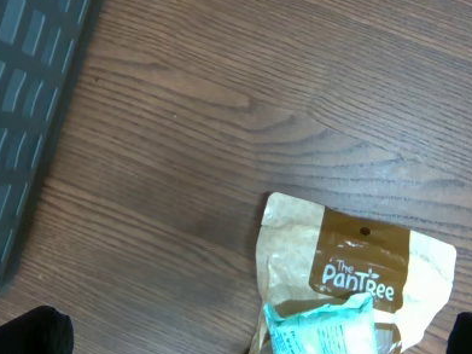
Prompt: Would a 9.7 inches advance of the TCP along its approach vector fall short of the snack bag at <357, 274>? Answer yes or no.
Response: No.

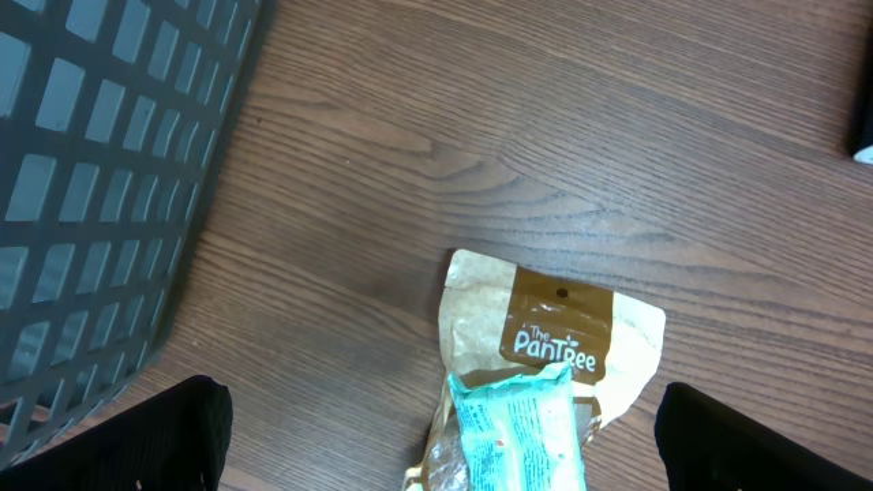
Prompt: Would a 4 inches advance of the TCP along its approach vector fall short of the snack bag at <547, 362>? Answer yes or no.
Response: Yes.

